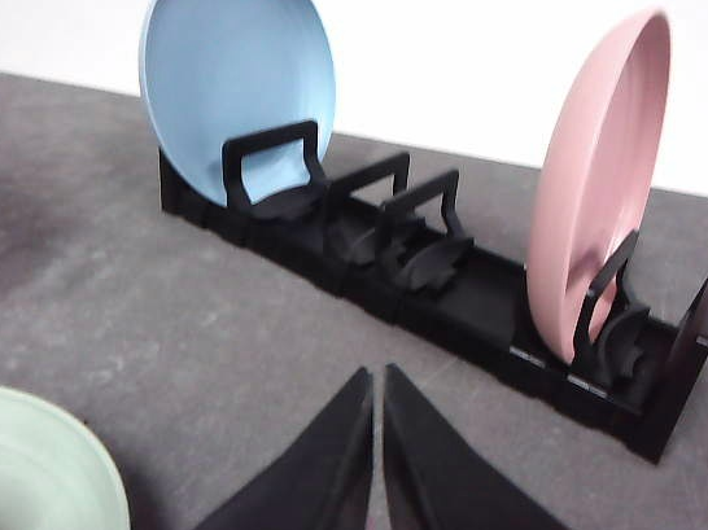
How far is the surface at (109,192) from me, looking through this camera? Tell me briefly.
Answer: It's 52.0 cm away.
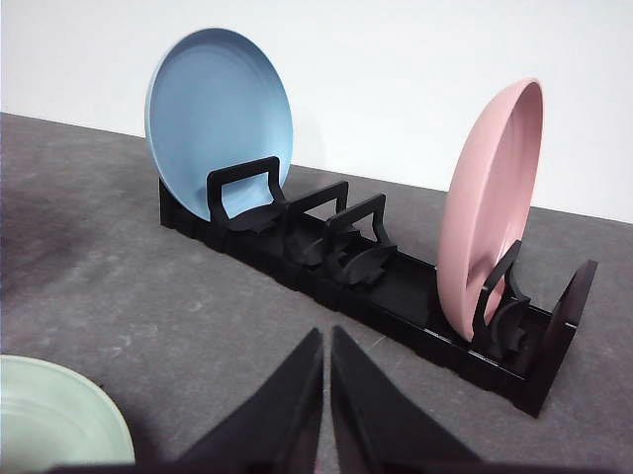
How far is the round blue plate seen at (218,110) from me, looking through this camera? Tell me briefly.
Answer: It's 49.1 cm away.
